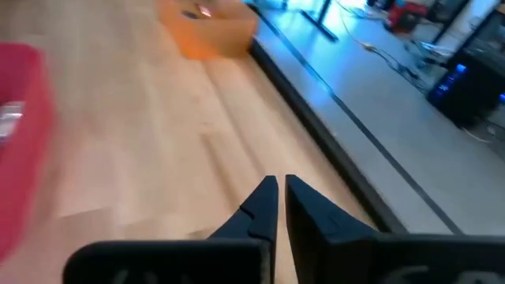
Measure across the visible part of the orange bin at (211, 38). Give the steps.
Actual span ≈ 14.3 cm
Edges: (168, 29), (255, 29)
Span in the image = 255 − 168 = 87 px
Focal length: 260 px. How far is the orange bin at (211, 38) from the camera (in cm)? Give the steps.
Distance = focal length × actual span / span in the image = 260 × 14.3 / 87 = 42.7 cm
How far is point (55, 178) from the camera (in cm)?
22.4
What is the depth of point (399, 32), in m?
3.825
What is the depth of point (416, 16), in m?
3.648
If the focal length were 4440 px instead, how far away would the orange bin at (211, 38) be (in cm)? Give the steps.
Distance = focal length × actual span / span in the image = 4440 × 14.3 / 87 = 729.8 cm
